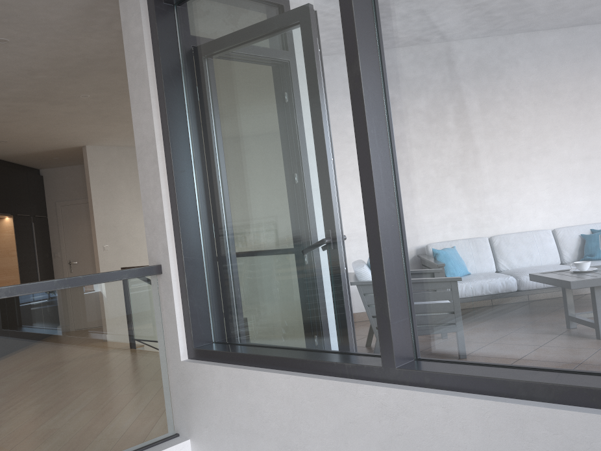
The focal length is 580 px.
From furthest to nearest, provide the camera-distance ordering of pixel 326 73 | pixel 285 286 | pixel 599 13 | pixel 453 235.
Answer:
1. pixel 285 286
2. pixel 326 73
3. pixel 453 235
4. pixel 599 13

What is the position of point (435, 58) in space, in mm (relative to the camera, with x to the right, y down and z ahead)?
(469, -581, 2014)

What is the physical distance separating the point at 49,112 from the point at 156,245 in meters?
3.62

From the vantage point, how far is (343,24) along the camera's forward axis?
212 centimetres

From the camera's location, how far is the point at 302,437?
92.9 inches

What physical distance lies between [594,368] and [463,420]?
42 centimetres

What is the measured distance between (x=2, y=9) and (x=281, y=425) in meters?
2.88

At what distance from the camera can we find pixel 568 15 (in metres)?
1.71

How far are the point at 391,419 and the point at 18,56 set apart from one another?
3744 mm

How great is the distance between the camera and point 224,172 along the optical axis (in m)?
2.84

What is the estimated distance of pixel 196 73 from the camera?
2935 millimetres

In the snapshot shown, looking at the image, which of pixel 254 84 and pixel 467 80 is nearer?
pixel 467 80

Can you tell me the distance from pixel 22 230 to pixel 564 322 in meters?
8.26

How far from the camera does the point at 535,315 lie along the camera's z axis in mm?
1841

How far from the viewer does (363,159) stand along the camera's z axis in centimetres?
210

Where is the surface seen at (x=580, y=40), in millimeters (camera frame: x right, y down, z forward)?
(815, -538, 1692)

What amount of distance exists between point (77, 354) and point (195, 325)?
0.58 m

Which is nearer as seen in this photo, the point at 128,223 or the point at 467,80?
the point at 467,80

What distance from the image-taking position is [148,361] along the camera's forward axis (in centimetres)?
290

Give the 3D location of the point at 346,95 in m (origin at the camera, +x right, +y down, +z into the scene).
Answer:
(0.18, -0.52, 2.29)

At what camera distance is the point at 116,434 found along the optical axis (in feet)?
9.01

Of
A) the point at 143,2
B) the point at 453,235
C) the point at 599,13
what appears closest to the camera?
the point at 599,13

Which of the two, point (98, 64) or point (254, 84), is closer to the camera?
point (254, 84)
